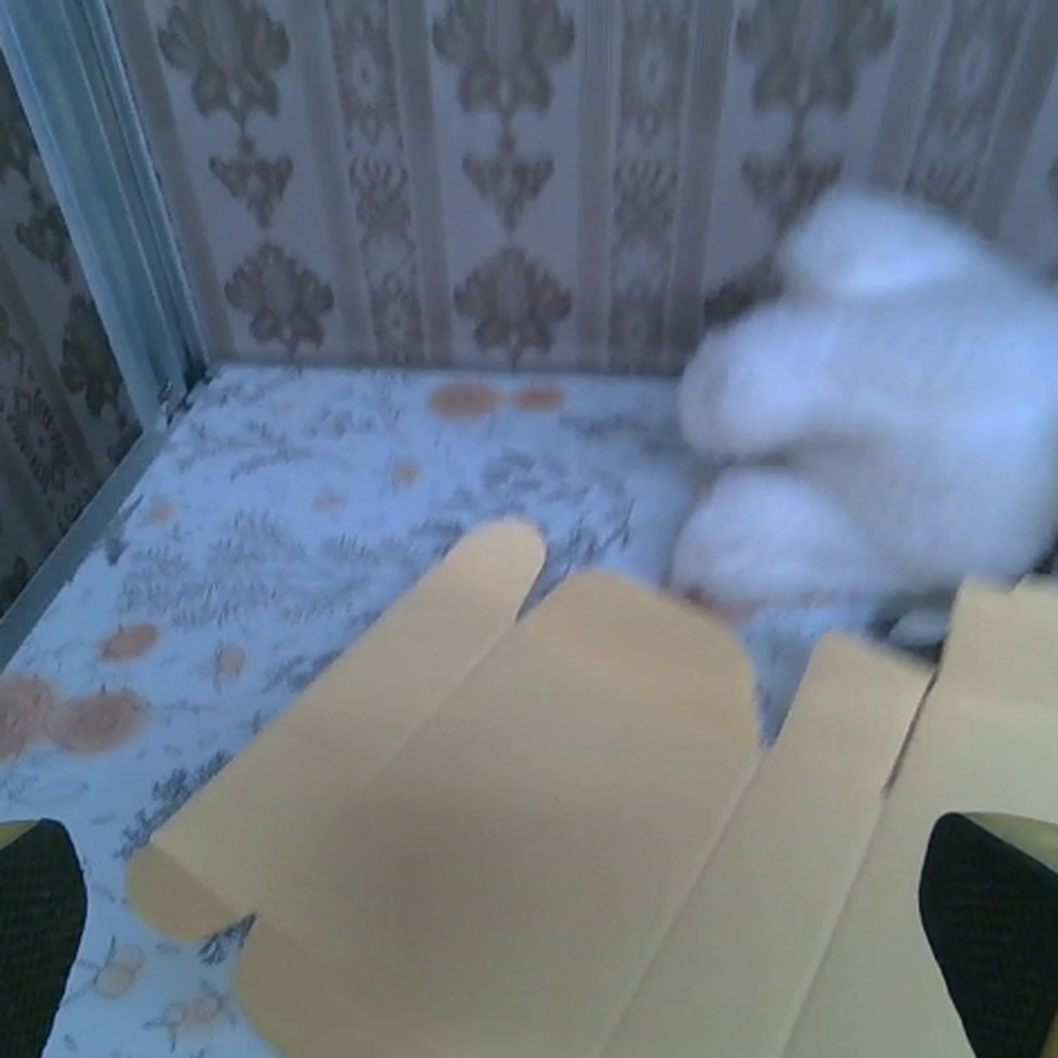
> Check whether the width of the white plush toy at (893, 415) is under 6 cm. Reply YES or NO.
NO
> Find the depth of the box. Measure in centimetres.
27.2
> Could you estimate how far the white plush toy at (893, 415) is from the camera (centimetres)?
28.0
